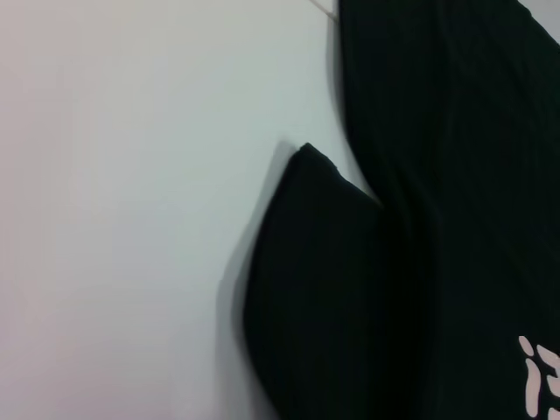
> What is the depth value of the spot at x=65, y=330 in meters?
0.165 m
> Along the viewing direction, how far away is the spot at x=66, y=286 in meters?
0.170 m
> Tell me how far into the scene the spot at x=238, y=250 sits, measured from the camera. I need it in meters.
0.221 m
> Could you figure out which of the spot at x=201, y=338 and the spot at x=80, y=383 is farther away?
the spot at x=201, y=338
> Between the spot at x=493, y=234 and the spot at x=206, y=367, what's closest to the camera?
the spot at x=206, y=367
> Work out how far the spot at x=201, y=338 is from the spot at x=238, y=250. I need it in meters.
0.042 m
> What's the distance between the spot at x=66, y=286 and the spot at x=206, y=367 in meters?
0.056 m
